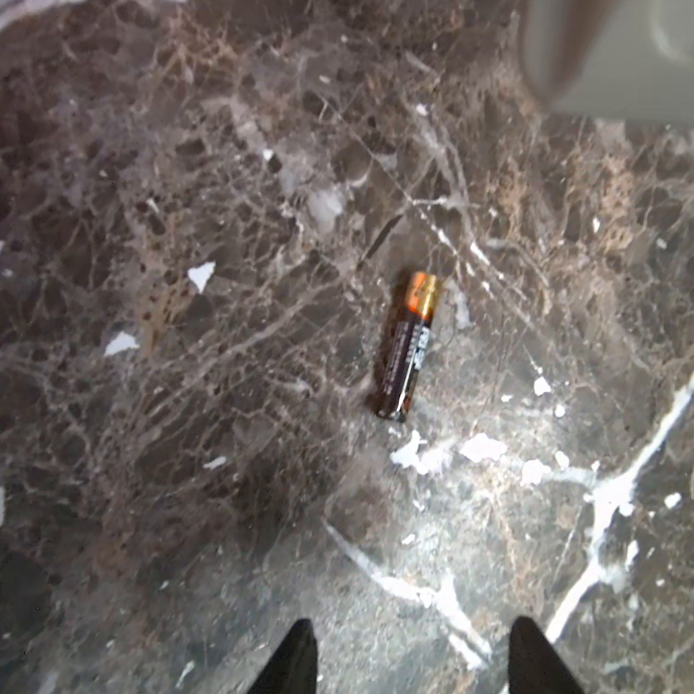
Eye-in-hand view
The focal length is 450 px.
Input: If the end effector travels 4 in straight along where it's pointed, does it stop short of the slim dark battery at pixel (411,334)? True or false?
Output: False
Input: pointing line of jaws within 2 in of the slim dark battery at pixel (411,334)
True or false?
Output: True
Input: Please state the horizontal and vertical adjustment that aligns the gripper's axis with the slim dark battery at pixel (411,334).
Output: Right 0.1 in, up 1.6 in
